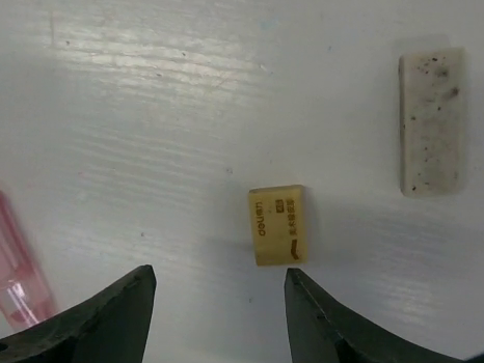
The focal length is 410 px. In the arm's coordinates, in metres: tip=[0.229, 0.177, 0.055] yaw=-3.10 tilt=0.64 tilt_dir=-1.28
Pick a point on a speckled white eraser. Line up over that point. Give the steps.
Speckled white eraser: at (432, 120)
Where the gripper would land: (237, 245)
Gap right in the picture ≈ 0.075 m
Gap up in the picture ≈ 0.056 m
Picture right, in the arm's axes = (cos(yaw), sin(yaw)) = (cos(-3.10), sin(-3.10)) = (-0.999, -0.042)
Picture up, in the arm's axes = (-sin(yaw), cos(yaw)) = (0.042, -0.999)
Move = gap right × picture right + gap up × picture up = 0.075 × (-0.999, -0.042) + 0.056 × (0.042, -0.999) = (-0.073, -0.059) m
New position = tip + move = (0.229, 0.177) + (-0.073, -0.059) = (0.156, 0.118) m
Distance to move = √((-0.073)² + (-0.059)²) = 0.094 m
Lined up already (within 0.02 m)? 0.094 ≥ 0.02, so no
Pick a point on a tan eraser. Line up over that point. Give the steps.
Tan eraser: at (276, 225)
Where the gripper would land: (237, 245)
Gap right in the picture ≈ 0.019 m
Gap up in the picture ≈ 0.013 m
Picture right, in the arm's axes = (cos(yaw), sin(yaw)) = (cos(-3.10), sin(-3.10)) = (-0.999, -0.042)
Picture up, in the arm's axes = (-sin(yaw), cos(yaw)) = (0.042, -0.999)
Move = gap right × picture right + gap up × picture up = 0.019 × (-0.999, -0.042) + 0.013 × (0.042, -0.999) = (-0.018, -0.014) m
New position = tip + move = (0.229, 0.177) + (-0.018, -0.014) = (0.211, 0.163) m
Distance to move = √((-0.018)² + (-0.014)²) = 0.023 m
Lined up already (within 0.02 m)? 0.023 ≥ 0.02, so no
